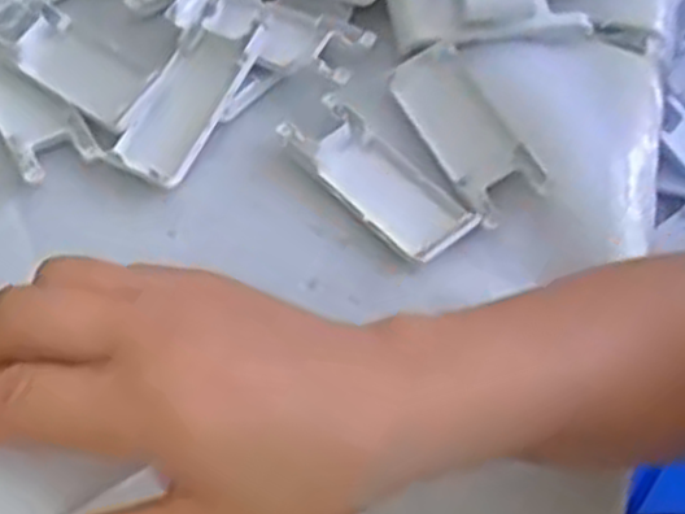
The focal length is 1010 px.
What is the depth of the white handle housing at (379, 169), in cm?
48.7
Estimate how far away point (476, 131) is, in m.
0.490
